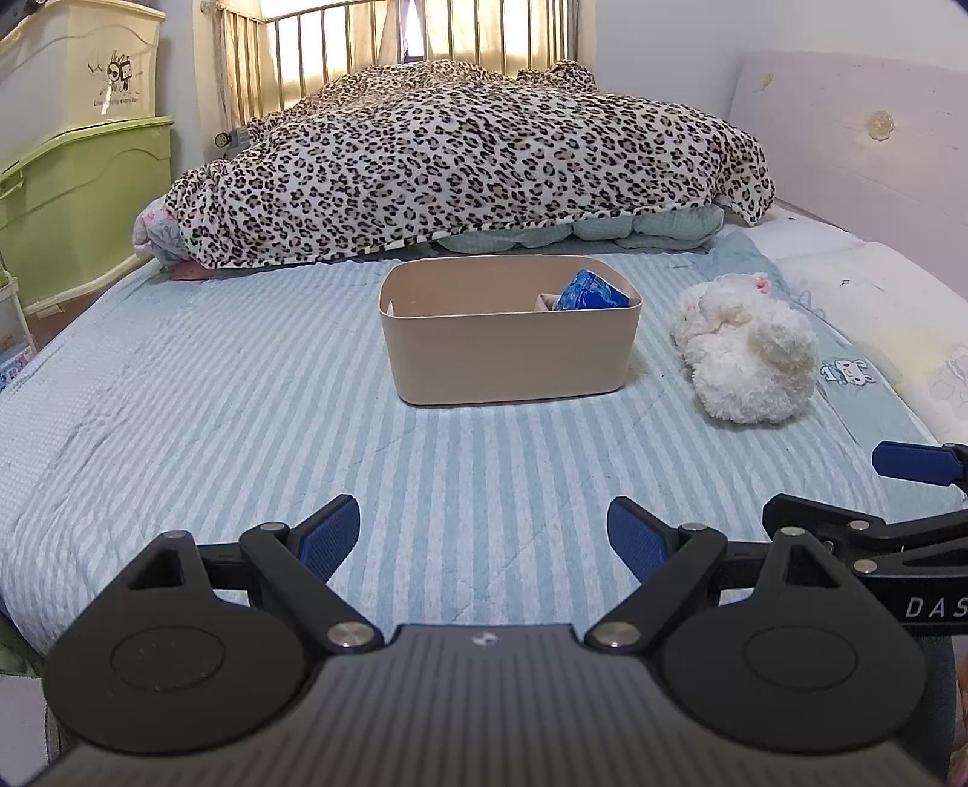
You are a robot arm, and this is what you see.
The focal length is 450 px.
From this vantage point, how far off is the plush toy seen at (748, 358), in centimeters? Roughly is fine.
Approx. 45 centimeters
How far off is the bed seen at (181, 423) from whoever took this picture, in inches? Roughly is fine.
Approx. 19 inches
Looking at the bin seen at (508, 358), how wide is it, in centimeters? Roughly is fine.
Approx. 27 centimeters
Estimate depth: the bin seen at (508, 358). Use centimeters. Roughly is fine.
Approx. 47 centimeters
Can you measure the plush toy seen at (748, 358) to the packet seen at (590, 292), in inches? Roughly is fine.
Approx. 8 inches
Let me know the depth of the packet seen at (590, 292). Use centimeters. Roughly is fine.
Approx. 51 centimeters
